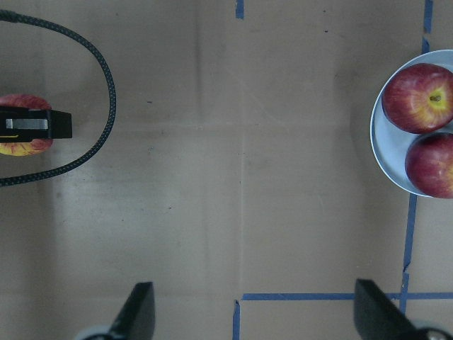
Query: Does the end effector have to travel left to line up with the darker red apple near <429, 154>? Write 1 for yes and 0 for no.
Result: 0
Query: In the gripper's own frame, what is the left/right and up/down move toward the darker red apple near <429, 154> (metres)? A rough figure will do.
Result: Right: 0.22 m, up: 0.05 m.
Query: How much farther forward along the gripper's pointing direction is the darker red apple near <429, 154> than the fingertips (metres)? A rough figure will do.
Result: 0.23 m.
